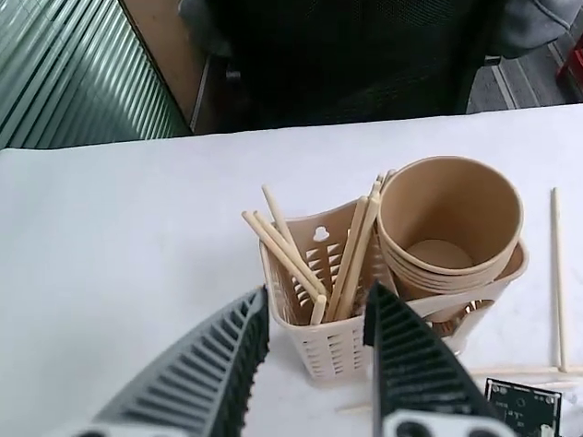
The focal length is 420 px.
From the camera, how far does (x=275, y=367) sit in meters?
0.37

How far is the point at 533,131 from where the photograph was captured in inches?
18.33

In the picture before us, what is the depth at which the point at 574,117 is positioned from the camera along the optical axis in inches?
18.46

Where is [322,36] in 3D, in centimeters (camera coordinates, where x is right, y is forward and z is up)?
(4.5, 60.9, 26.6)

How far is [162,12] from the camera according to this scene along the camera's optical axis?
1.00m

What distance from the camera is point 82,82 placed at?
806mm

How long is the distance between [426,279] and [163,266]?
12.02 inches

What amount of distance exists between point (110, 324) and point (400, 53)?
21.68 inches

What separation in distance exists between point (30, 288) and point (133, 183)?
0.519 ft

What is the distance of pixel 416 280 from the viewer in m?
0.22

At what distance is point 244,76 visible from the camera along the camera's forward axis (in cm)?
75.1

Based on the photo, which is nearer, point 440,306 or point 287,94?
point 440,306

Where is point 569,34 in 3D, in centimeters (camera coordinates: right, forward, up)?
(106.9, 159.1, 70.7)

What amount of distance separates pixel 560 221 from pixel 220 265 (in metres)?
0.34

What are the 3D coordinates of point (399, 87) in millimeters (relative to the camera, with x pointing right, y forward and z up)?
(185, 713, 225)

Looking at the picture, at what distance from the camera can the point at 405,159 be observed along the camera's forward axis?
1.545 ft

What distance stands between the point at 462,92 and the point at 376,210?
663 millimetres

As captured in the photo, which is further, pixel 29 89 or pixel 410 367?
pixel 29 89

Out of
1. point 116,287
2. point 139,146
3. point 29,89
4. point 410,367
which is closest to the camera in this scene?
point 410,367

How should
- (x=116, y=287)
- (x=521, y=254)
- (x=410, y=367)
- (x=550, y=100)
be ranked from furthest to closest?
(x=550, y=100) > (x=116, y=287) > (x=521, y=254) > (x=410, y=367)

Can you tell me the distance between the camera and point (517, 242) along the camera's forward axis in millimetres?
229

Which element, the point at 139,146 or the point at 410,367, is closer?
the point at 410,367

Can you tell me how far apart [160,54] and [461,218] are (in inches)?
36.77
